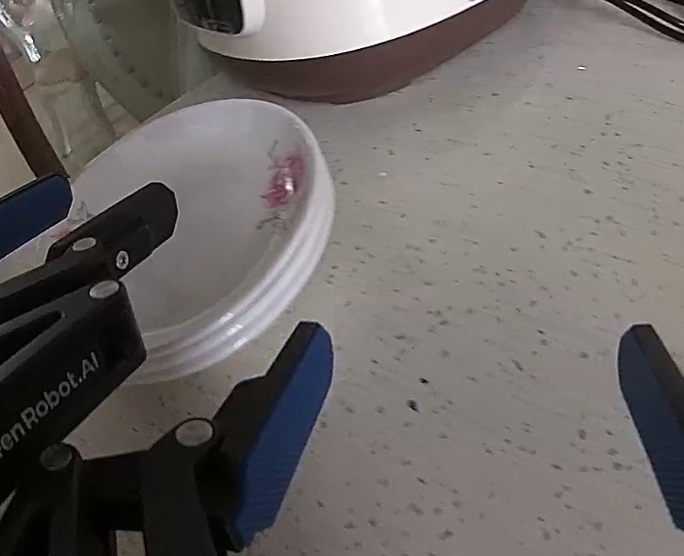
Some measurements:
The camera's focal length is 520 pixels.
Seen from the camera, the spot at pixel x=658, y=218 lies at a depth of 19.7 centimeters.
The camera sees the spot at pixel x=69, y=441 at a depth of 20.7 centimeters.
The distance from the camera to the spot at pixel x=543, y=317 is 18.5 centimeters.
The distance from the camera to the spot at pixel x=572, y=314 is 18.2 centimeters.
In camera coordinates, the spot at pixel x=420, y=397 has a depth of 18.0 centimeters.
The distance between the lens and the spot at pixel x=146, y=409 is 20.6 centimeters.
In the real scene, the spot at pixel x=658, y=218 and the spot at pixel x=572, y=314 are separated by 6.7 centimeters, point to point.
